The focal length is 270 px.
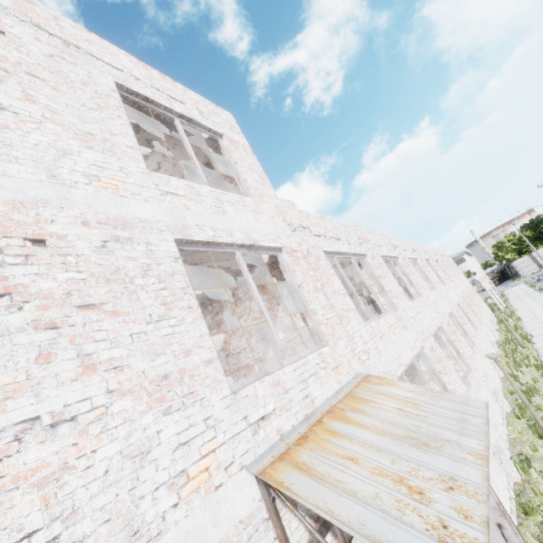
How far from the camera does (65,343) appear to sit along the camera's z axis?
7.57 feet

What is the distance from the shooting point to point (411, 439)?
3182mm

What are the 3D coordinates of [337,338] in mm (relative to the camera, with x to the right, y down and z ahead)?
(1289, 1322, 5320)

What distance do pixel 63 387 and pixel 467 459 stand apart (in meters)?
3.90

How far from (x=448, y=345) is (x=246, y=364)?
29.2ft

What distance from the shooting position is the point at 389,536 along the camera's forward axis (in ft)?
6.70

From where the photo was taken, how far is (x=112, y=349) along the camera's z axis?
2523mm

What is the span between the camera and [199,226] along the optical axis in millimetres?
4336

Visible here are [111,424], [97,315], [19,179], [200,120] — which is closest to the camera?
[111,424]

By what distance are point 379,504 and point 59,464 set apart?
2.52m

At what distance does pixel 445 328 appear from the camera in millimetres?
12273

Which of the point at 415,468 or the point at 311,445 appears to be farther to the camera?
the point at 311,445

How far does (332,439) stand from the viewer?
3203mm

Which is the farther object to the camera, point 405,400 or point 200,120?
point 200,120

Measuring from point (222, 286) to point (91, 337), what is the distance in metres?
4.78

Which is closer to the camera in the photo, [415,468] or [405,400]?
[415,468]

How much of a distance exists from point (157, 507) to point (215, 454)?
63cm

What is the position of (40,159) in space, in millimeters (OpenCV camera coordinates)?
(-2613, -1261, 3068)

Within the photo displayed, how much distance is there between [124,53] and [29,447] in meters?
7.07

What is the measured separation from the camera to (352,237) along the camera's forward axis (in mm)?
9781

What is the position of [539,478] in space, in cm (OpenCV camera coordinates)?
(685, 531, 695)

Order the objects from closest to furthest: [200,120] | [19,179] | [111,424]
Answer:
[111,424] < [19,179] < [200,120]

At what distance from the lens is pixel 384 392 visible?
4.36m
